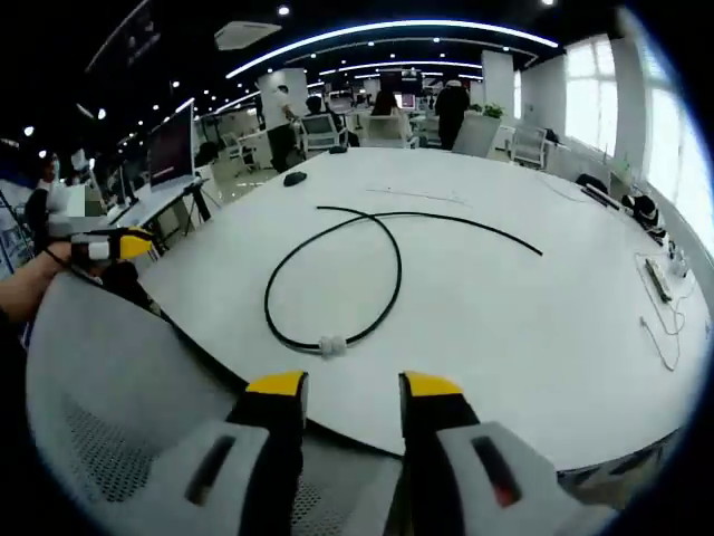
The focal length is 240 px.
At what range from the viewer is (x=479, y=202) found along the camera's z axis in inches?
16.00

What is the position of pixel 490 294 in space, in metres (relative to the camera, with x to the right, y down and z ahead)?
(0.173, 0.030, 0.267)

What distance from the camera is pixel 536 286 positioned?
0.874 feet

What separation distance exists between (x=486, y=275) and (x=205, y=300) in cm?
40.1

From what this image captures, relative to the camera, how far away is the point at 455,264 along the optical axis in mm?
306

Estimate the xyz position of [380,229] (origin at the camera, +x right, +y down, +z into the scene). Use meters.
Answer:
(0.039, -0.065, 0.364)

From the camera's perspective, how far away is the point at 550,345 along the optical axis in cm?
20.6

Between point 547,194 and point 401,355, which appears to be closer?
point 401,355

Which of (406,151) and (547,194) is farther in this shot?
(406,151)

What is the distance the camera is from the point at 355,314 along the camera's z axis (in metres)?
0.27

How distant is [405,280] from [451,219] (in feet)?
0.53

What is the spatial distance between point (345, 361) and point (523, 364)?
0.20 meters

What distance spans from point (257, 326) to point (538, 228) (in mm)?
504

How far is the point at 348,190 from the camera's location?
1.491 ft

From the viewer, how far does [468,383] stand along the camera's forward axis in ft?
0.65

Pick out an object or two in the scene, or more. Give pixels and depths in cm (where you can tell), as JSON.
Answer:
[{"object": "bench", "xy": [502, 335], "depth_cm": 22.8}, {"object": "gland", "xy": [330, 346], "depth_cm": 24.0}, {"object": "cable", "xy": [398, 269]}]

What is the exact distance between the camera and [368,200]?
0.42m

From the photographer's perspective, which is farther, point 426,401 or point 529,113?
point 529,113
